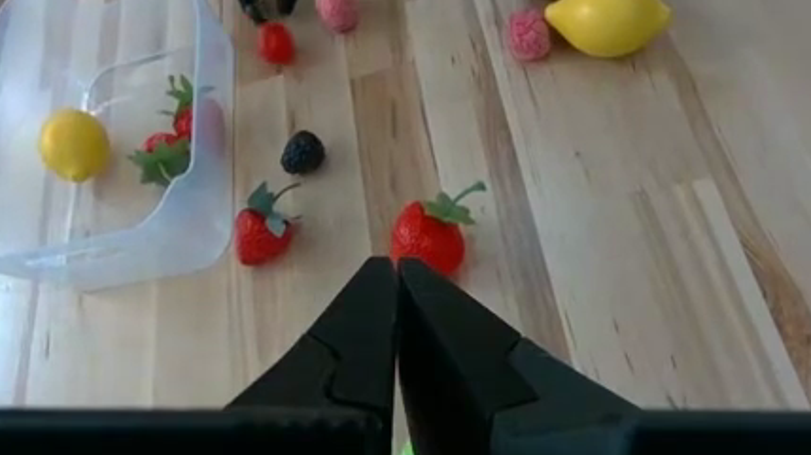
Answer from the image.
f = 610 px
1. In the camera view, is neither 'the gripper is right of the red strawberry near (275, 42)' nor 'the red strawberry near (275, 42) is left of the gripper' false?
yes
2. Would pulling the red strawberry near (275, 42) to the left bring it closer to the centre of the photo?
no
